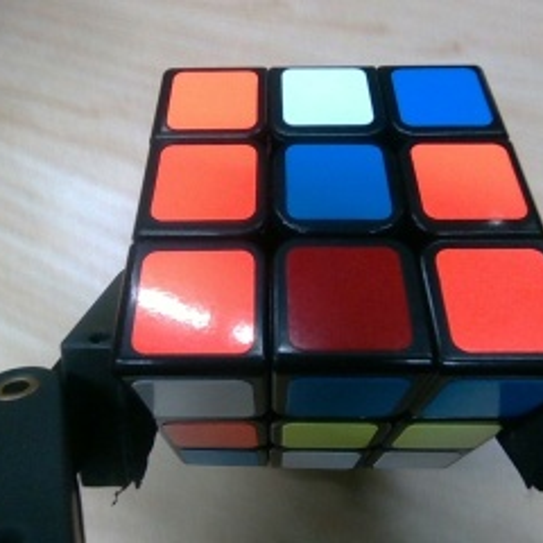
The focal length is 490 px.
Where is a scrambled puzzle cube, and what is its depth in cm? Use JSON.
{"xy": [349, 322], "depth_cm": 5.3}
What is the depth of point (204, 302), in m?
0.055
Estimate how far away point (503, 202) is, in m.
0.061
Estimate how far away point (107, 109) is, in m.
0.190
